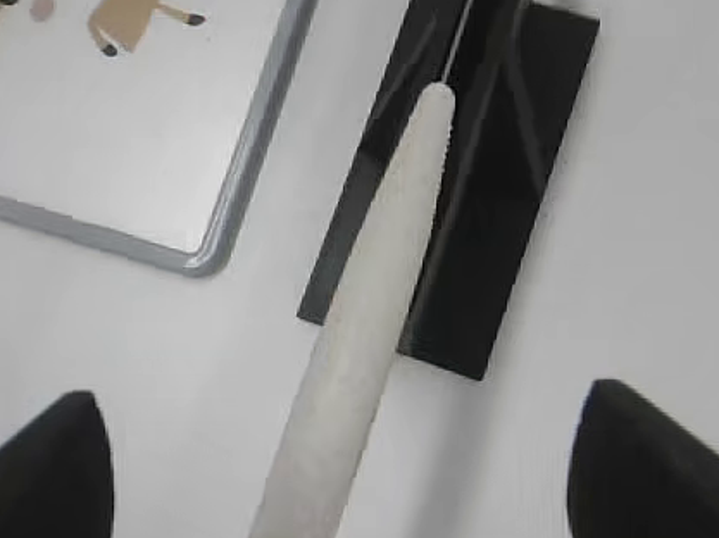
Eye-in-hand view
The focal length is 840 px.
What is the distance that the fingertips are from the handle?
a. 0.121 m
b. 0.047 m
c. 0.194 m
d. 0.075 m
d. 0.075 m
